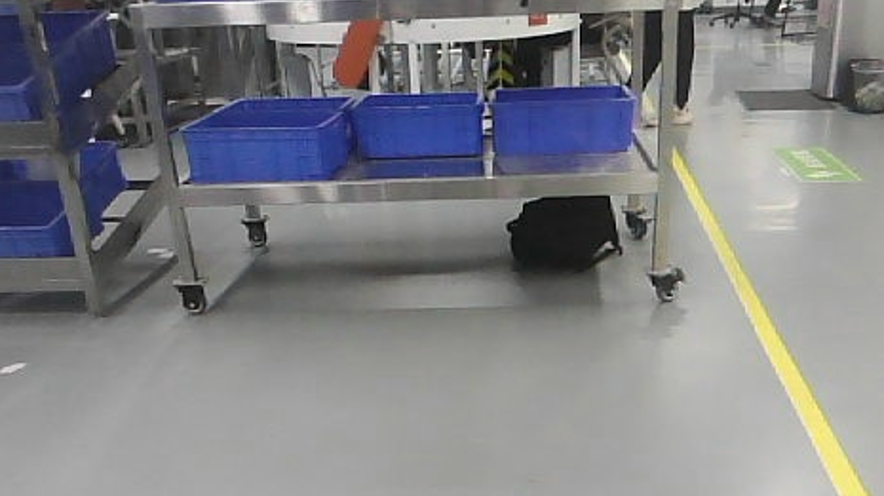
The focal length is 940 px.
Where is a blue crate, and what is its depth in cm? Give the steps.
Position in the image: (272, 139)
Endpoints: (185, 142), (350, 138)
Size in pixels = sqrt((350 - 185)^2 + (142 - 138)^2) = 165 px
Actual size: about 49.9 cm
Distance from the camera = focal length * actual size / size in pixels = 940 * 49.9 / 165 = 284.3 cm
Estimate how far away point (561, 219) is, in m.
3.046
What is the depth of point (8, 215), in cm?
305.7
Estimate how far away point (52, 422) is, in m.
2.206
